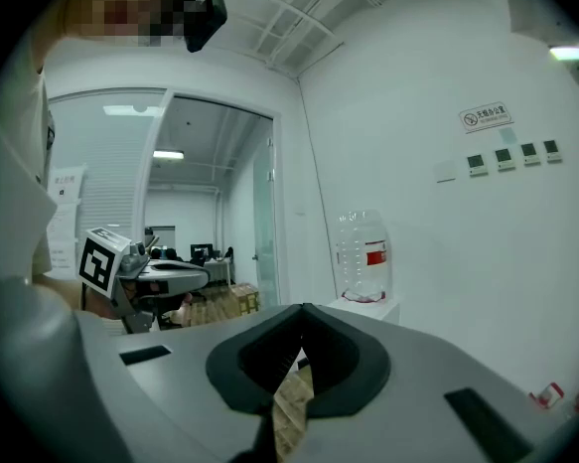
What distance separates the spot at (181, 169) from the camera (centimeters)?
356.5 cm

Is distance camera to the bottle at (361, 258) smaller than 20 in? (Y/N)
N

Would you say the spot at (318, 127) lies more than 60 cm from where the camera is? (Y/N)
Y

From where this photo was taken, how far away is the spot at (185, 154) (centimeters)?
330.0 cm

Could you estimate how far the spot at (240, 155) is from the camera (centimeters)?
337.8 cm

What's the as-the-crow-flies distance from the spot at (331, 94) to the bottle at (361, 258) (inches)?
52.3 in

